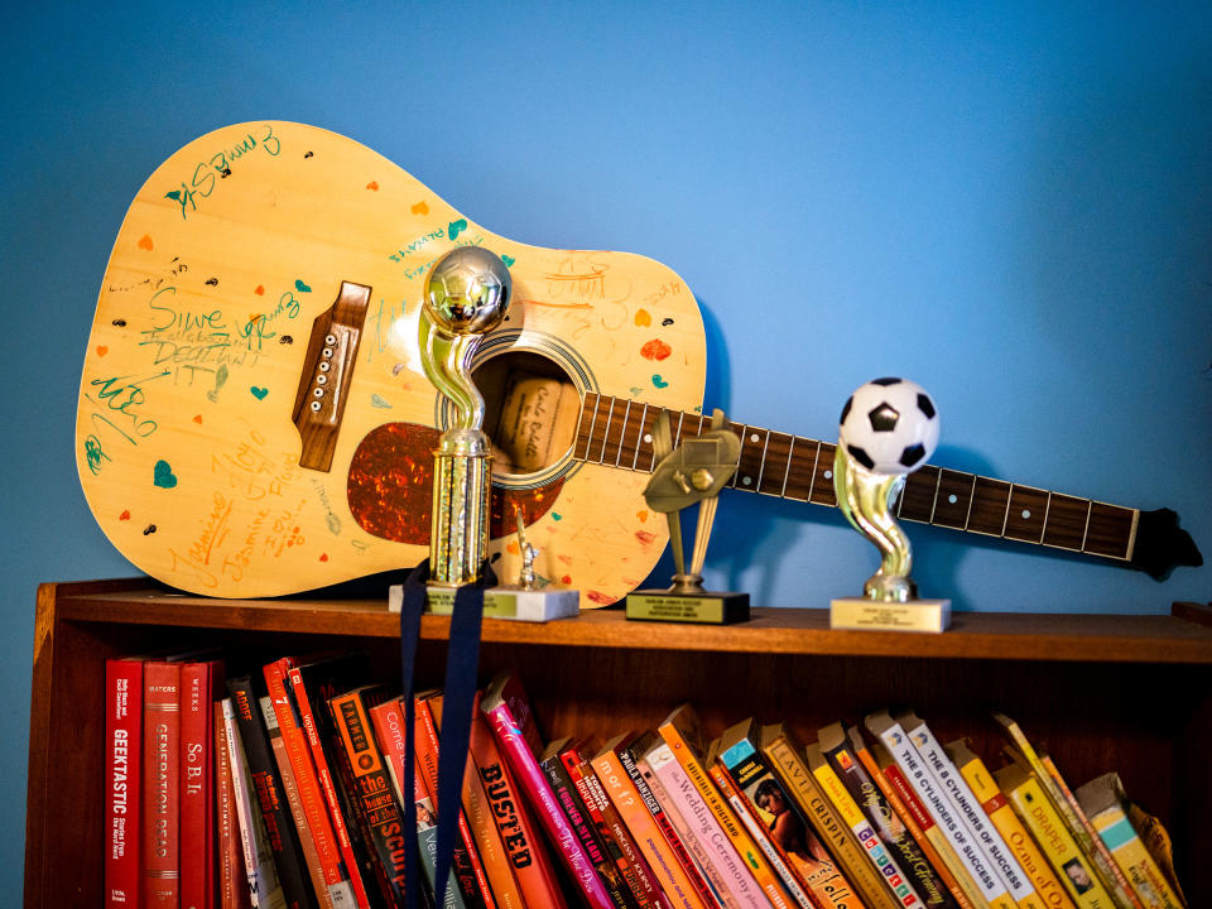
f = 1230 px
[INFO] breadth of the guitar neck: 5 cm
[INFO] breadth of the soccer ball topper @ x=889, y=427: 7 cm
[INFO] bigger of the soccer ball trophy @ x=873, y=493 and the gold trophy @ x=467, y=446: the gold trophy
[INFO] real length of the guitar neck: 46 cm
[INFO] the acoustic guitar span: 96 cm
